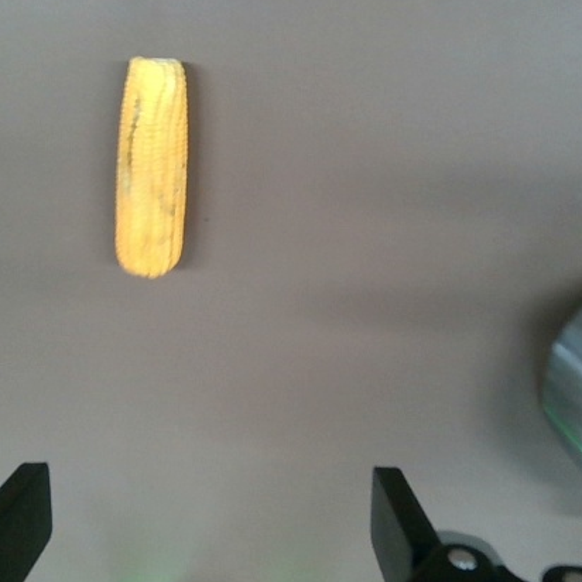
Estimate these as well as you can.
- the yellow corn at x=153, y=150 length (centimeters): 15
- the yellow corn at x=153, y=150 aperture needed (centimeters): 5
- the yellow corn at x=153, y=150 camera distance (centimeters): 37
